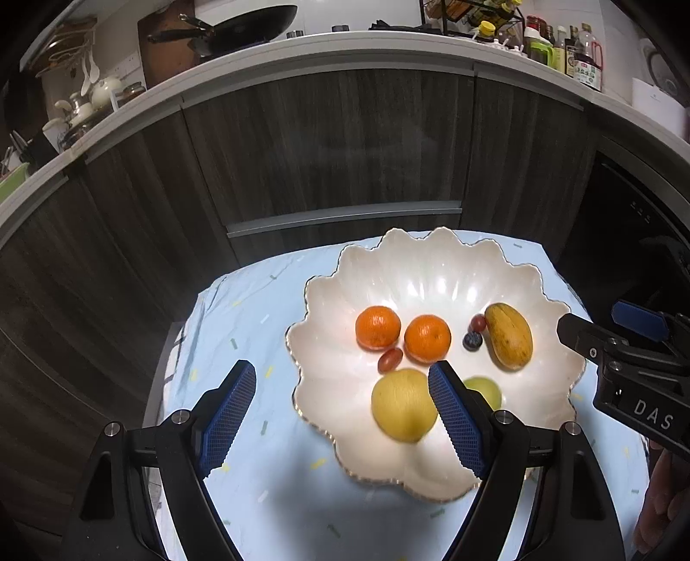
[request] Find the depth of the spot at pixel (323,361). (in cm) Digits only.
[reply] 23.8
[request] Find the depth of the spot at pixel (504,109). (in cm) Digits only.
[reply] 37.9
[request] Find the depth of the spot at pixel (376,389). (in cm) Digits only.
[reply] 20.2
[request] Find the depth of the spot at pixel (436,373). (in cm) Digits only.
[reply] 10.4
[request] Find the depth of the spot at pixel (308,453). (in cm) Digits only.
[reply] 20.6
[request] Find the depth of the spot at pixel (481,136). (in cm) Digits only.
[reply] 43.4
